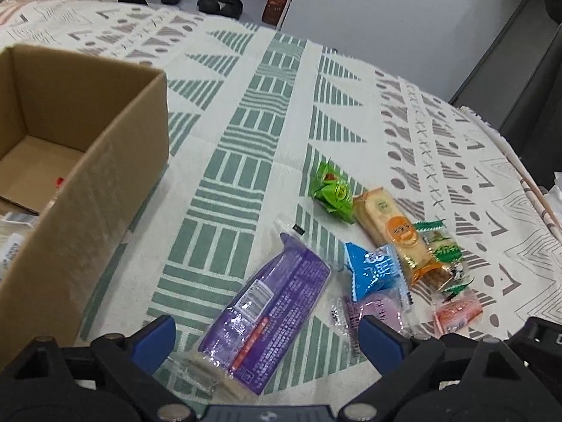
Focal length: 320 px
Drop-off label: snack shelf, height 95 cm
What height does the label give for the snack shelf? The label gives a height of 95 cm for the snack shelf.
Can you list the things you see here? I can see an open cardboard box, several colourful wrapped snacks and a white cloth with a green and grey pattern, with dark gripper parts at the bottom.
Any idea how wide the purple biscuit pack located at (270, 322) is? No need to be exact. 4 cm.
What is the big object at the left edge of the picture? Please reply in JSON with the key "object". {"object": "open cardboard box"}
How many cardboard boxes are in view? There is one cardboard box in view.
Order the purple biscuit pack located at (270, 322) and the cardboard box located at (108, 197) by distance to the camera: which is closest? The cardboard box.
